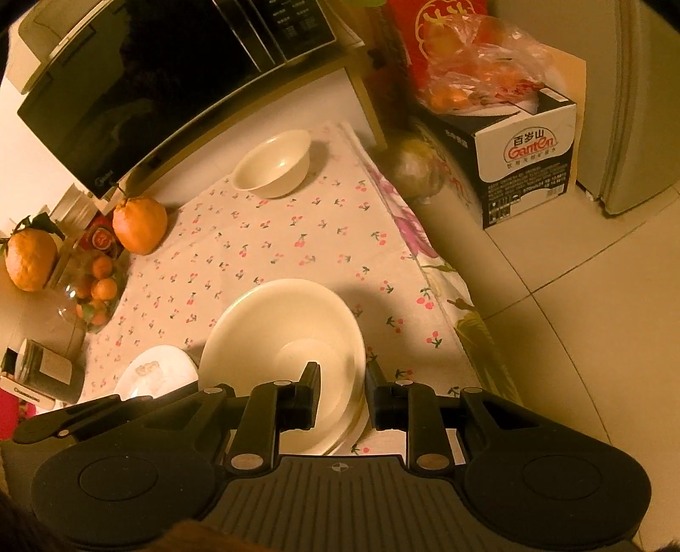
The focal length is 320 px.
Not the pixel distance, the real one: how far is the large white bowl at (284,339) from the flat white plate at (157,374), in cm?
17.8 cm

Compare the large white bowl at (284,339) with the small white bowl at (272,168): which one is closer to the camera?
The large white bowl

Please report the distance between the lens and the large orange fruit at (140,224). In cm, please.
42.3 cm

